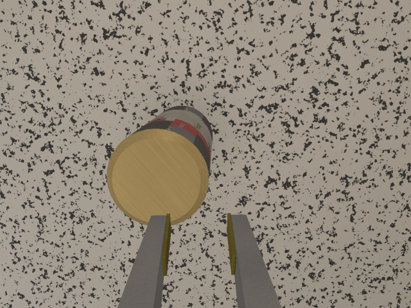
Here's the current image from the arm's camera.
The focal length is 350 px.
distance camera to the can at <163, 167>: 17.3cm
d(the can at <163, 167>, pixel <2, 254>): 25.9cm
camera-to-pixel <182, 177> distance: 17.4cm
range to pixel <2, 254>: 33.8cm
